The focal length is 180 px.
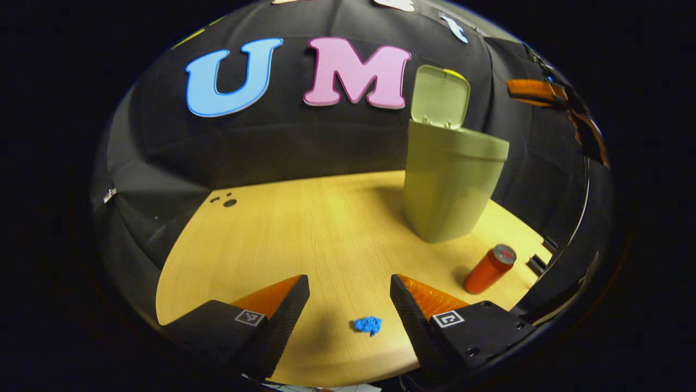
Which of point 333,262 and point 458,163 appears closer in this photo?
point 458,163

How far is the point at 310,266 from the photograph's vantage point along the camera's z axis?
31.0 centimetres

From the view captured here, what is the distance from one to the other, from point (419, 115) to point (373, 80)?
224 millimetres

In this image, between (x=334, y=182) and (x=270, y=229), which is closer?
(x=270, y=229)

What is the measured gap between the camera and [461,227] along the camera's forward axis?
362mm

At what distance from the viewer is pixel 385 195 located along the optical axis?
56.7cm

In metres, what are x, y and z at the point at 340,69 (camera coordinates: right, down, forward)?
(-0.030, -0.452, 0.387)

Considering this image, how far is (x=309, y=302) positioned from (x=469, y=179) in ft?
1.27

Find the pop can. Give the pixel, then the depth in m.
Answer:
[490, 268], 0.203 m

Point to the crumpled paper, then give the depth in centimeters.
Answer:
(368, 325), 19.8 centimeters

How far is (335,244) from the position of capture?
371mm

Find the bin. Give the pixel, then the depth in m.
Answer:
(449, 185), 0.298 m

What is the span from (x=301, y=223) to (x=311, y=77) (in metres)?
0.48

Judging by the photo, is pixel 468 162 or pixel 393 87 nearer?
pixel 468 162

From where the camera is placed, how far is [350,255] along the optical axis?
34.3 centimetres

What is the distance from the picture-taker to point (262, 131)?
18.20 inches

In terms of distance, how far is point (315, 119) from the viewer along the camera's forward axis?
1.605ft

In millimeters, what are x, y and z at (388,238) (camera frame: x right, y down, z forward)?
(90, 100, 390)

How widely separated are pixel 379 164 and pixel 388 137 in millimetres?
131

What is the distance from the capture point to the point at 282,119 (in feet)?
1.49
